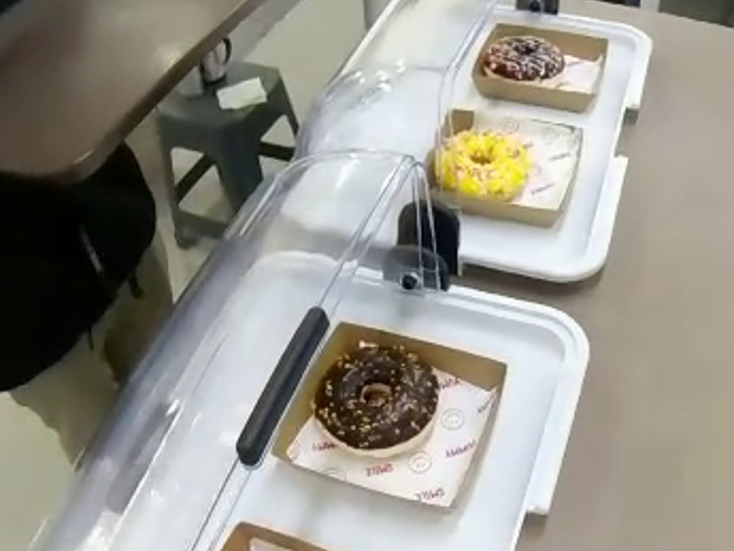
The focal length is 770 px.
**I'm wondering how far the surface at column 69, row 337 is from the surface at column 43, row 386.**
164 millimeters

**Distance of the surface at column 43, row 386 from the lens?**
976 millimeters

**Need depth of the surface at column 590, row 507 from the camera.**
523 millimeters

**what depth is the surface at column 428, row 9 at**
696 millimeters

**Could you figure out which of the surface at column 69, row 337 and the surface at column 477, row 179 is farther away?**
the surface at column 69, row 337

